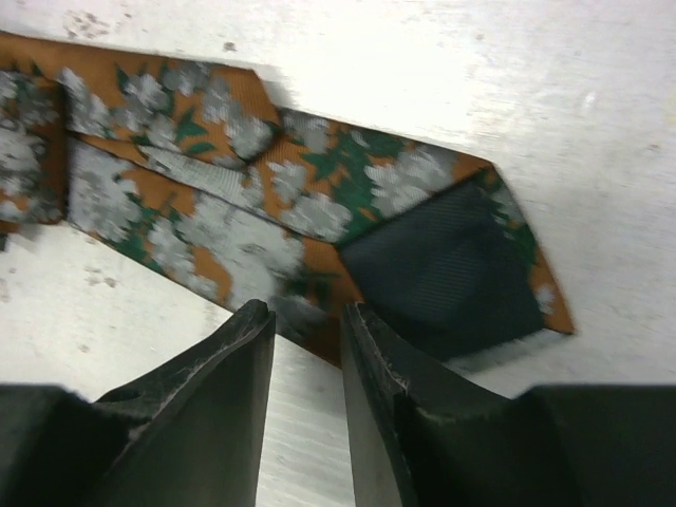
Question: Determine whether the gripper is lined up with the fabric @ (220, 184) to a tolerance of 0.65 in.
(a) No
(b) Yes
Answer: a

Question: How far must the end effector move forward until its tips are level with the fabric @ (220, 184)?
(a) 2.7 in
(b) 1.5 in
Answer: b

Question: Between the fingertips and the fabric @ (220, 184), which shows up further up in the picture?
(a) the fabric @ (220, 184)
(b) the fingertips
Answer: a

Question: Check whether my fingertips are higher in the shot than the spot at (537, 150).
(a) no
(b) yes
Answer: a

